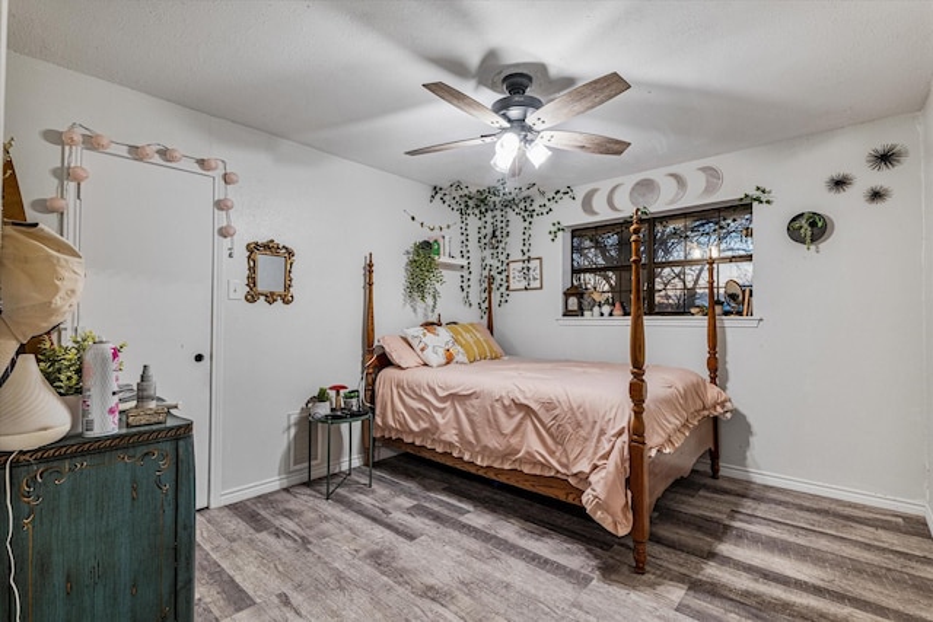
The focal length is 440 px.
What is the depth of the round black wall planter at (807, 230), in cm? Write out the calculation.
Edge pixels: (785, 229), (829, 229)
Real span ≈ 29.9 cm
Span in pixels = 829 - 785 = 44 px
Depth = focal length · real span / span in pixels = 440 · 29.9 / 44 = 299.0 cm
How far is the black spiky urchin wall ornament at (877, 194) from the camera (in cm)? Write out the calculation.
Edge pixels: (863, 195), (891, 195)
Real span ≈ 18.1 cm
Span in pixels = 891 - 863 = 28 px
Depth = focal length · real span / span in pixels = 440 · 18.1 / 28 = 284.4 cm
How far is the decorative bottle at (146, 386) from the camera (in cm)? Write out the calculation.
Edge pixels: (147, 364), (146, 408)
Real span ≈ 15.7 cm
Span in pixels = √((147 - 146)² + (408 - 364)²) = 44 px
Depth = focal length · real span / span in pixels = 440 · 15.7 / 44 = 157.0 cm
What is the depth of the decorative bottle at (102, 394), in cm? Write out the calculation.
Edge pixels: (100, 340), (100, 436)
Real span ≈ 30.2 cm
Span in pixels = 436 - 340 = 96 px
Depth = focal length · real span / span in pixels = 440 · 30.2 / 96 = 138.4 cm
